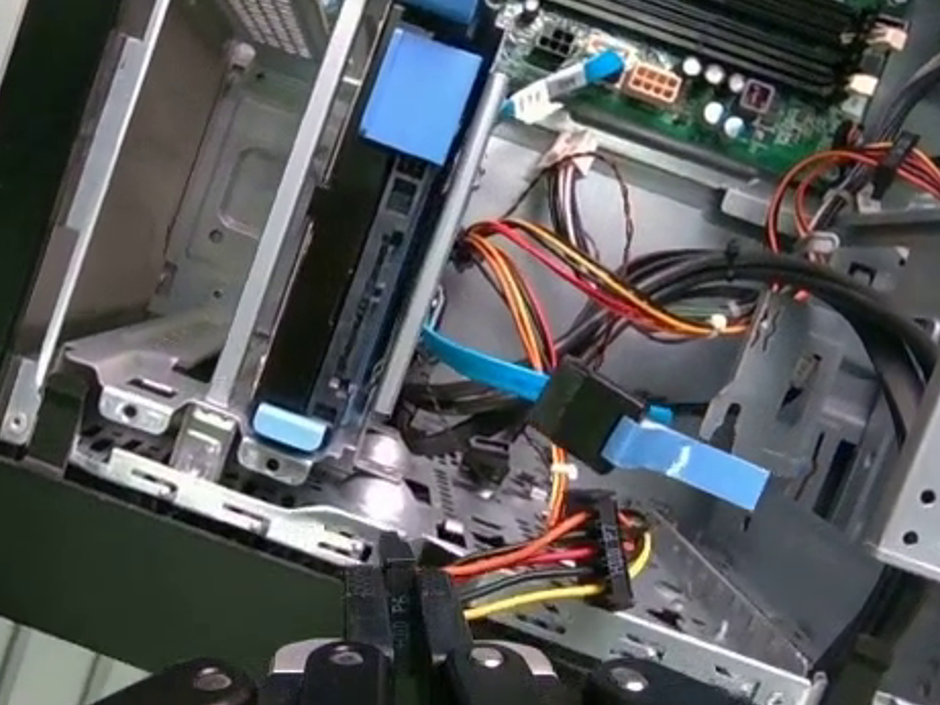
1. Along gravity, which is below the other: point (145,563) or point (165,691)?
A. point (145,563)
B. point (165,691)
A
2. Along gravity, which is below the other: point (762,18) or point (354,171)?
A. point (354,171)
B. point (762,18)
B
